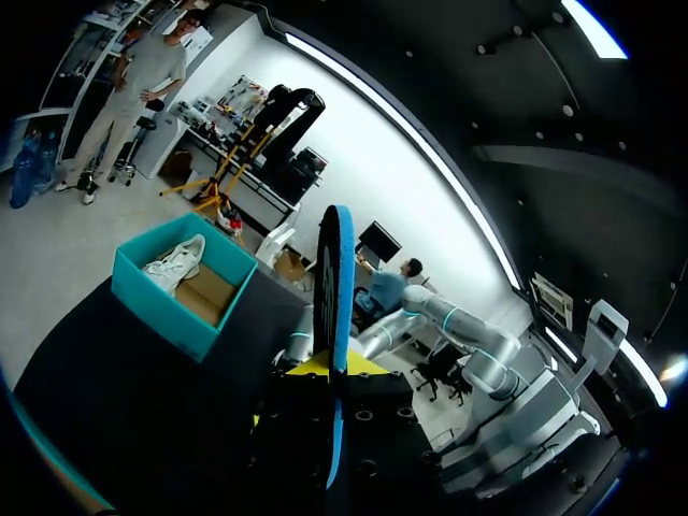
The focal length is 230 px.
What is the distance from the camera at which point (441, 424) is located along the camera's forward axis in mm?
2384

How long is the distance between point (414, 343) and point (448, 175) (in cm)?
320.5

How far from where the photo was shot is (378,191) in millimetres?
3049

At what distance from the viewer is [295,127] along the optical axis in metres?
1.91

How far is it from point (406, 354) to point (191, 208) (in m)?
3.99

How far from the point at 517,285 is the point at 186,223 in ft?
16.62

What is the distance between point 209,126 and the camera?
2.14m

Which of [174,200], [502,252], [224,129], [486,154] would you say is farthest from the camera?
[502,252]

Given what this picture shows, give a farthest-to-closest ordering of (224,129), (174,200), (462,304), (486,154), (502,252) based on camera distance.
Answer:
(462,304) → (502,252) → (224,129) → (486,154) → (174,200)

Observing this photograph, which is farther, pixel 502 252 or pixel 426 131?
pixel 502 252

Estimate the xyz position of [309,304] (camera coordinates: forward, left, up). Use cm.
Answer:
(107.1, 15.2, -20.0)

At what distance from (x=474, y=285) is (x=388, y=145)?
9.847 ft

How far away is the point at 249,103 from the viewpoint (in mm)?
2383

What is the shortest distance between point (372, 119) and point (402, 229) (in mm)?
1672

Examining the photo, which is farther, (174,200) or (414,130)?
(414,130)

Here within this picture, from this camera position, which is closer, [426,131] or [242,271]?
[242,271]

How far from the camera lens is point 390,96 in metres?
2.21

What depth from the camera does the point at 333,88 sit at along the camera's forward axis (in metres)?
2.44

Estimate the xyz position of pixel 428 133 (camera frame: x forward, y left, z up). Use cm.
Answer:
(244.2, -113.6, 167.7)

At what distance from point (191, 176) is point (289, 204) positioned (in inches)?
54.88

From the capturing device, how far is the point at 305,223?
3101 millimetres

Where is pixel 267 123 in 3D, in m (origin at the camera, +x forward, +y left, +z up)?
(1.853, 0.727, 1.385)

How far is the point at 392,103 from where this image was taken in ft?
7.40
